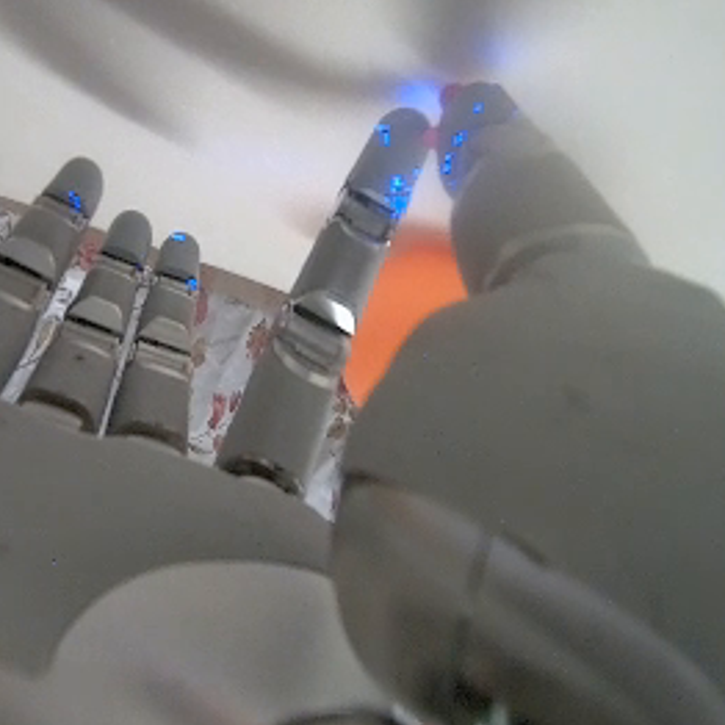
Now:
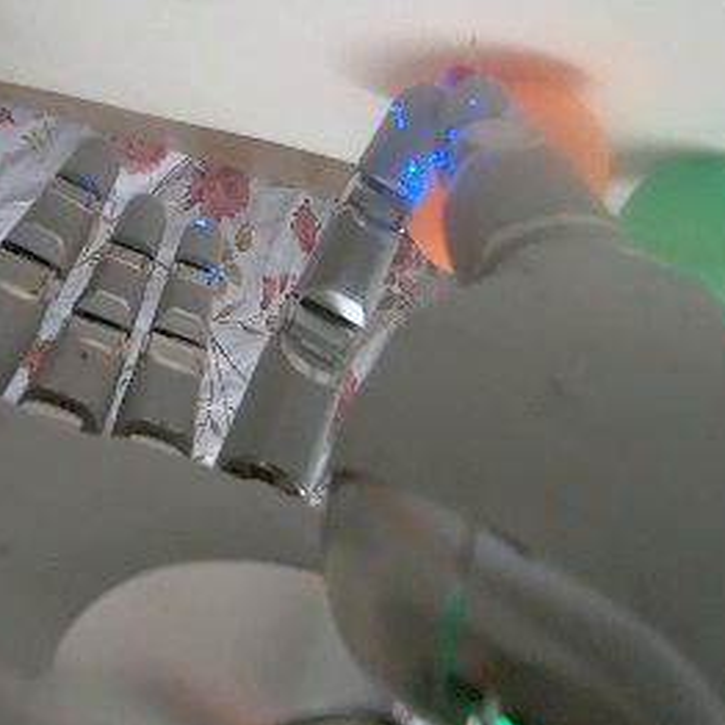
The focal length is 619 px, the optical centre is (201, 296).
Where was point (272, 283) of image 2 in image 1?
[222, 401]
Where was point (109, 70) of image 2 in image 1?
hidden
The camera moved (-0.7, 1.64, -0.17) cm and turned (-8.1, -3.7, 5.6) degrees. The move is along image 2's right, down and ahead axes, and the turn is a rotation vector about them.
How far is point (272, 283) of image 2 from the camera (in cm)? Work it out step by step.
Match in image 1: (222, 401)
Lens distortion: small, but non-square pixels can throw off triangulation
Estimated depth: about 56.9 cm
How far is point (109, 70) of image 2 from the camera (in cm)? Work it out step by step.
Match in image 1: hidden, so can't triangulate
Estimated depth: about 30.6 cm
